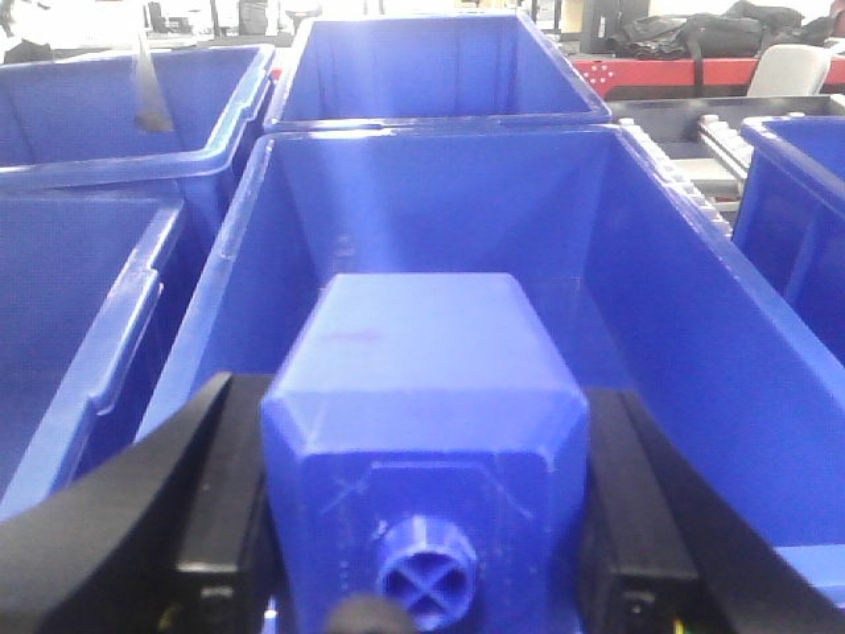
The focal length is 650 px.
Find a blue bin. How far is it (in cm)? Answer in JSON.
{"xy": [417, 69], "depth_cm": 103.7}
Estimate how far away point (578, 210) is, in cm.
65.9
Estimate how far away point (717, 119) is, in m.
1.098
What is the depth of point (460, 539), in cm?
7.8
